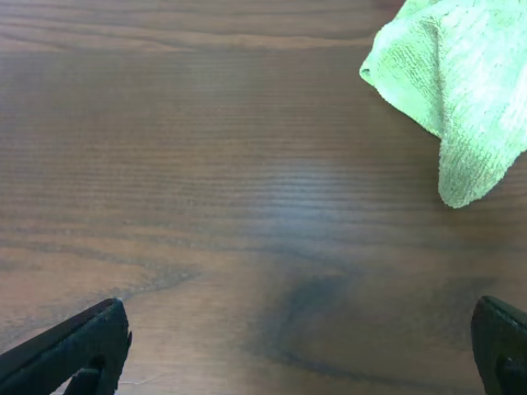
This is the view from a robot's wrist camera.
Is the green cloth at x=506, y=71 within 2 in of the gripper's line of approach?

Nope

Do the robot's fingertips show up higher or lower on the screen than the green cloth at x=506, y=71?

Lower

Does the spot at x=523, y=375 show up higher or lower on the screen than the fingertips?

Lower

